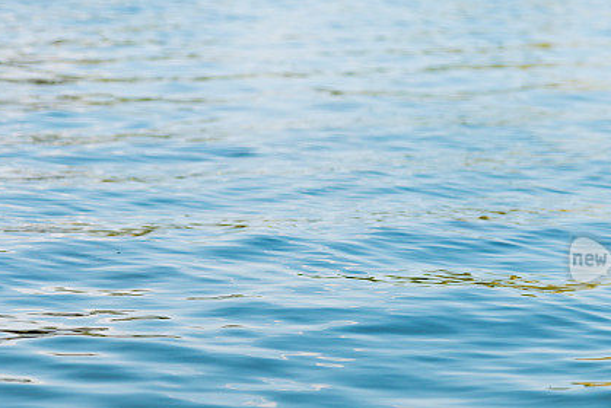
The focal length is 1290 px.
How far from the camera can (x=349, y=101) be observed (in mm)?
13047

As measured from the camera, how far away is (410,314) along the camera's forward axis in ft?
21.1

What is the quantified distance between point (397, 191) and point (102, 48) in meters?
8.54

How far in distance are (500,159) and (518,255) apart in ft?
9.60

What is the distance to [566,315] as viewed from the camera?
648cm

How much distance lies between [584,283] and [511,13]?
14.6 metres

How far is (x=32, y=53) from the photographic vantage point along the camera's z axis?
16387 millimetres

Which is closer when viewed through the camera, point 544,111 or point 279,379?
point 279,379

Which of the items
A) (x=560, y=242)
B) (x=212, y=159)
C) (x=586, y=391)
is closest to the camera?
(x=586, y=391)

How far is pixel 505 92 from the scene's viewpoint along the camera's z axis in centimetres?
1382

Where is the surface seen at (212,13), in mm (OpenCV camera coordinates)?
(-1492, -3039, 20841)

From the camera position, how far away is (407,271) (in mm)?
7266

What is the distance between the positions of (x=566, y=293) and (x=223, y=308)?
6.02ft

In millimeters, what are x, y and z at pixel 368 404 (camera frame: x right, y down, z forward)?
(253, 810, 5196)

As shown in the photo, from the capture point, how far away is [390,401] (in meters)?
5.23

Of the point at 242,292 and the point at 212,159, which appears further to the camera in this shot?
the point at 212,159

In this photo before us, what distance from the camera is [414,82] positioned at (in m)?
14.5

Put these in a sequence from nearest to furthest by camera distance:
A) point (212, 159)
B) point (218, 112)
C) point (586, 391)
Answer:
point (586, 391) < point (212, 159) < point (218, 112)

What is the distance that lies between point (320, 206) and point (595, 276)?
2.27 metres

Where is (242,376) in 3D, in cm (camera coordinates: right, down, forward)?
(-27, 74, 551)

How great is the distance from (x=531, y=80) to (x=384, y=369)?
9.50 metres

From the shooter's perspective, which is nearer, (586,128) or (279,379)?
(279,379)

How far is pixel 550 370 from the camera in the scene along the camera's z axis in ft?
18.6
